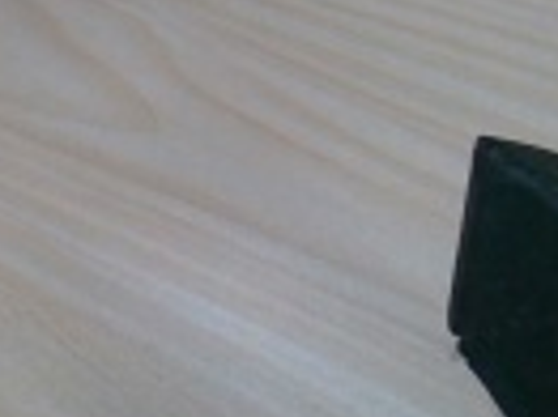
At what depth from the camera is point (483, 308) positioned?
4.07 inches

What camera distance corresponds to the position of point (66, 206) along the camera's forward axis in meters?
0.21

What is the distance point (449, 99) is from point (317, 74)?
3.1cm

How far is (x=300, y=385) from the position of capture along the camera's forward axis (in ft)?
0.61

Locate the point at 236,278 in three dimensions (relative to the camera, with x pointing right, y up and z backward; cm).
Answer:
(-1.0, -1.5, -20.0)

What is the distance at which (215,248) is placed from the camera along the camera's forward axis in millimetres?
204

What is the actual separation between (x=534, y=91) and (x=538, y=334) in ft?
0.47

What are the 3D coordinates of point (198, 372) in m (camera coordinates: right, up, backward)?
(-0.017, -0.032, -0.188)

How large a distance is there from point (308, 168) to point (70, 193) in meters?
0.06

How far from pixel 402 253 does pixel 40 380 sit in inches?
3.11

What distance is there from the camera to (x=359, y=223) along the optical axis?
207 millimetres

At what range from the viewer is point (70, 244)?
0.21 meters

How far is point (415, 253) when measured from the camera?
0.20m

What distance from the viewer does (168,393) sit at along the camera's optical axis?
186 millimetres

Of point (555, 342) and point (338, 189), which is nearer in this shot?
point (555, 342)

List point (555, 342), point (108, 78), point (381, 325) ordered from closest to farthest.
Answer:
point (555, 342) < point (381, 325) < point (108, 78)

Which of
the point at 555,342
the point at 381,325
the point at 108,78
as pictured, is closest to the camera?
the point at 555,342

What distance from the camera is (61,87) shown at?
0.23m

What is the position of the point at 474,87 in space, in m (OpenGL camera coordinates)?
(0.044, 0.029, -0.229)

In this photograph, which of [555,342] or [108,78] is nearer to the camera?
[555,342]

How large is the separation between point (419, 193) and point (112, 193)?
0.07m

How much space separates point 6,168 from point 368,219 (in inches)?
3.35
